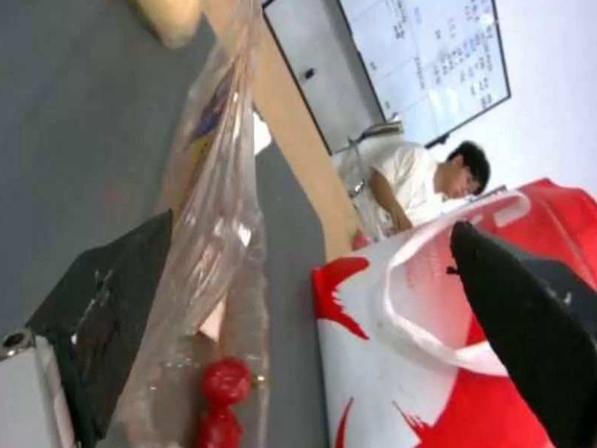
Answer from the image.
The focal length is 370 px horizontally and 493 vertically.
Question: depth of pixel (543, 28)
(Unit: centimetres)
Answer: 274 cm

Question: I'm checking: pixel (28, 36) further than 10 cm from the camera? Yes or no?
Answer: Yes

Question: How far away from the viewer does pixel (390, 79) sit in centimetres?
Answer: 320 cm

